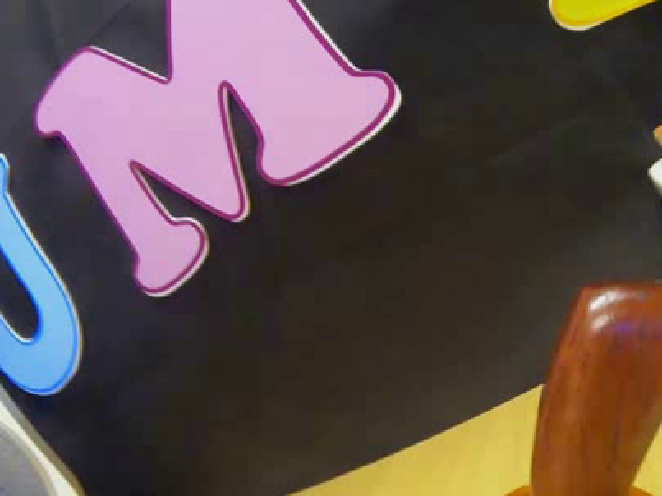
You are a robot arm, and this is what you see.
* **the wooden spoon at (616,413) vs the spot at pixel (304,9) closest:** the wooden spoon at (616,413)
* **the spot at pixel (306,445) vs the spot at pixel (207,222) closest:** the spot at pixel (207,222)
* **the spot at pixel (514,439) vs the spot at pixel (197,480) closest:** the spot at pixel (514,439)
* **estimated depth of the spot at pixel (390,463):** 0.602m
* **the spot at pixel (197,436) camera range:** 0.656m
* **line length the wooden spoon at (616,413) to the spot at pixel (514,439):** 0.457m
